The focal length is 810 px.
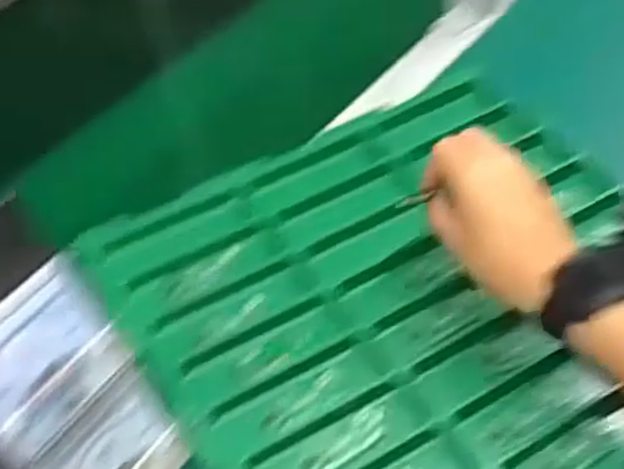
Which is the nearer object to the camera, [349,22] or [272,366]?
[272,366]

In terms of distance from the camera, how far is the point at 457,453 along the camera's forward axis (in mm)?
458

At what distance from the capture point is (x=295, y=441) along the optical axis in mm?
472

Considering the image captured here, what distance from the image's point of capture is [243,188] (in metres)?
0.628

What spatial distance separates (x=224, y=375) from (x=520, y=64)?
75.2 cm

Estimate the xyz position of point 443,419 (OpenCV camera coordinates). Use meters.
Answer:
(0.078, 0.109, 0.472)

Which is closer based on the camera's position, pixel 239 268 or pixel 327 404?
pixel 327 404

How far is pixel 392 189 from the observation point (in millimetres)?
620

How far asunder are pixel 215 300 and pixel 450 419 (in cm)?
18.1

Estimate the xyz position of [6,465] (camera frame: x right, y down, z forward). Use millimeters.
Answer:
(-121, 91, 317)

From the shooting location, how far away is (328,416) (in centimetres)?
48.4

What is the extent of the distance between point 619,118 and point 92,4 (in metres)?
0.655

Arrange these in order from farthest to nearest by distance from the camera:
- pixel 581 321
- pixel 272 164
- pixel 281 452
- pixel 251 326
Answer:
pixel 272 164
pixel 251 326
pixel 281 452
pixel 581 321

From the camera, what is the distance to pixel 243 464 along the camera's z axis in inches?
18.00

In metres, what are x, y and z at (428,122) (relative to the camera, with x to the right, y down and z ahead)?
(0.094, -0.089, 0.664)

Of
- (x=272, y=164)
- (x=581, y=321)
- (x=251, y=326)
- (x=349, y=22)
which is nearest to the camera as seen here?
(x=581, y=321)

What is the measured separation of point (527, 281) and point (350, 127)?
0.268 meters

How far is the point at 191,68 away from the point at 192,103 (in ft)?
0.118

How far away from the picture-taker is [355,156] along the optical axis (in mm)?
643

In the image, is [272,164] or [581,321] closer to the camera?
[581,321]

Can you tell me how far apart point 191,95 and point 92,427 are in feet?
1.763

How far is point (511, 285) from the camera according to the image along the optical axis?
17.67 inches

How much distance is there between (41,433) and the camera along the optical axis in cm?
32.8
